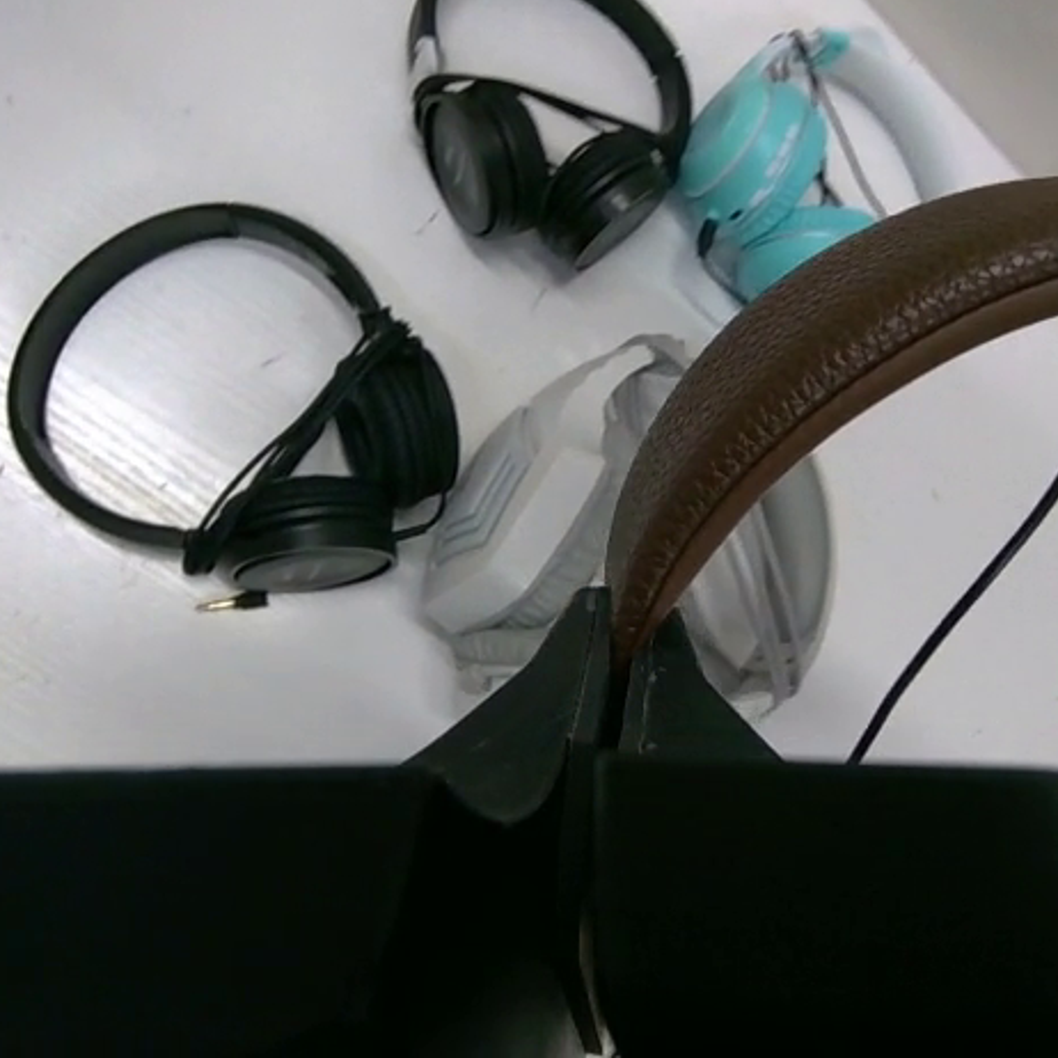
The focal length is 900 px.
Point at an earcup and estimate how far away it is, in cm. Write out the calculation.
Pixel: (612, 182)
Endpoints: (548, 246), (653, 140)
Size in the image = √((653 − 548)² + (246 − 140)²) = 149 px
Physical size ≈ 7.1 cm
Depth = focal length × physical size / size in the image = 900 × 7.1 / 149 = 42.9 cm
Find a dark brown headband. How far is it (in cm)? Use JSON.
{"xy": [965, 269], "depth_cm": 10.2}
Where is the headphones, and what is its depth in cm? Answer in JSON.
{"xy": [495, 177], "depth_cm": 39.8}
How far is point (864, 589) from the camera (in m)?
0.537
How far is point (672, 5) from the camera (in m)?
0.510
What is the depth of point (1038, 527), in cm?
60.9
